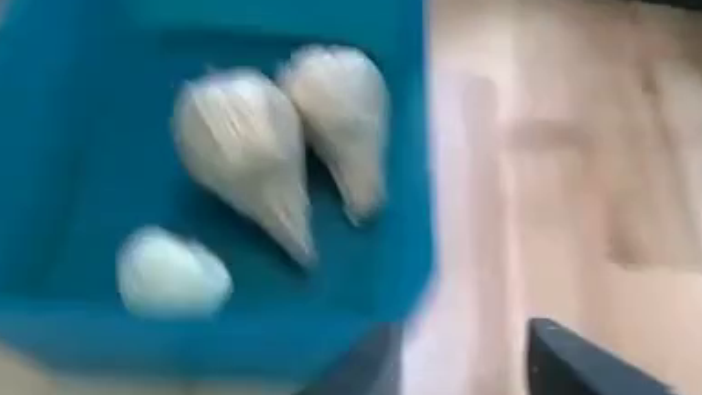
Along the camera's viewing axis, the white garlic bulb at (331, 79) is 8.6 in out.
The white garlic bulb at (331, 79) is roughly 1.2 in across.
